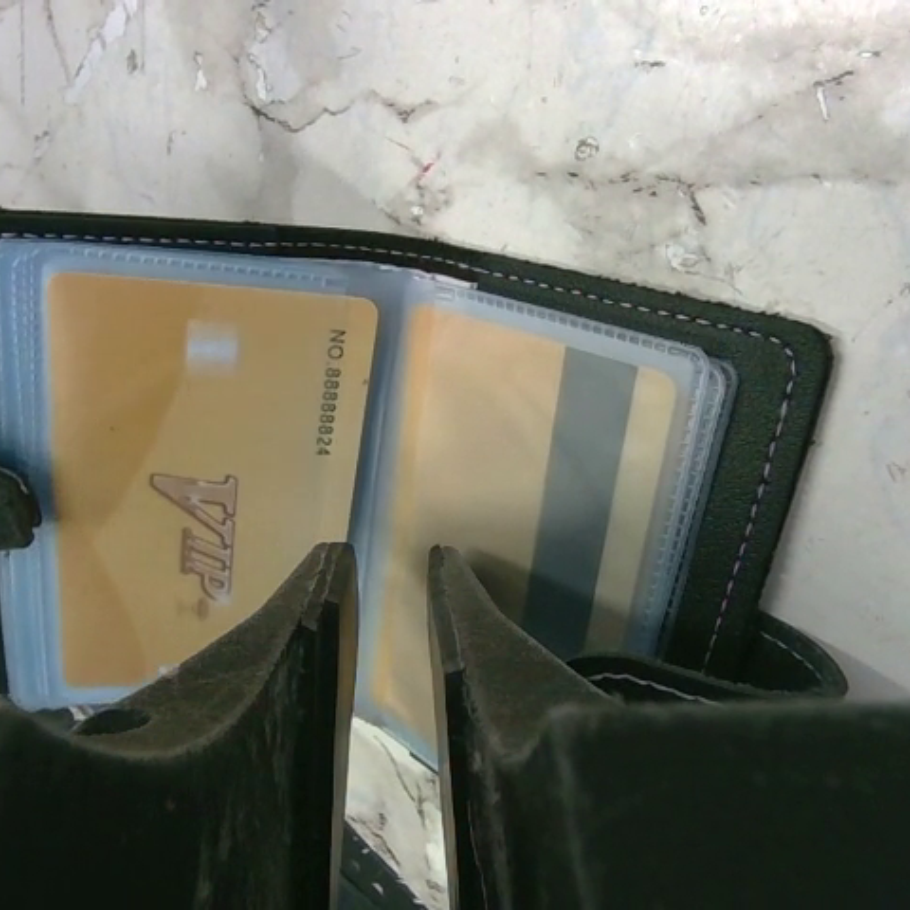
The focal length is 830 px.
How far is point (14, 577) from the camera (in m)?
0.150
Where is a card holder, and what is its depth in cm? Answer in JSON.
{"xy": [764, 351], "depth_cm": 10.8}
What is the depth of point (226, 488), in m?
0.152
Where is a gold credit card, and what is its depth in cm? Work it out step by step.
Position in the image: (211, 378)
Opposite edges: (52, 480), (353, 480)
Span in the image = 353 - 52 = 301 px
Physical span ≈ 5.4 cm
Distance = focal length · physical span / span in the image = 830 · 5.4 / 301 = 14.9 cm
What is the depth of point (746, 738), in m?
0.033
